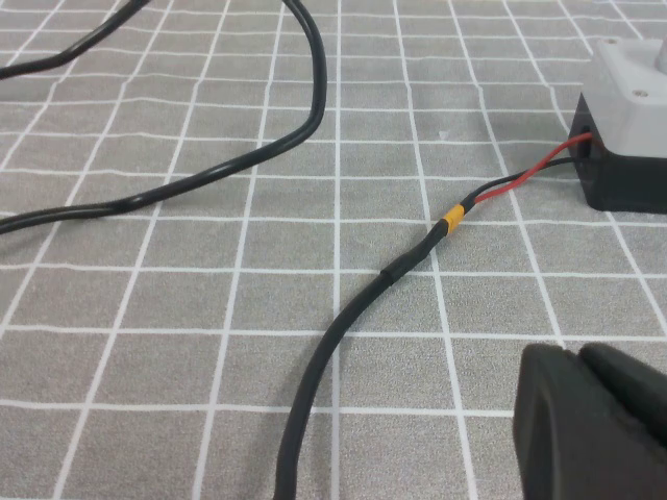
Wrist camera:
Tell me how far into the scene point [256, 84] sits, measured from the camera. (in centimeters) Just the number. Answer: 45.1
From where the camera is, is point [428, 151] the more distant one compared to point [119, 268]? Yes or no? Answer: Yes
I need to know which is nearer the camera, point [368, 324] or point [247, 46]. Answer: point [368, 324]
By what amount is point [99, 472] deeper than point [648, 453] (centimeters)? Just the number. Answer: 15.3
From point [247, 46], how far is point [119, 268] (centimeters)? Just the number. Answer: 25.5
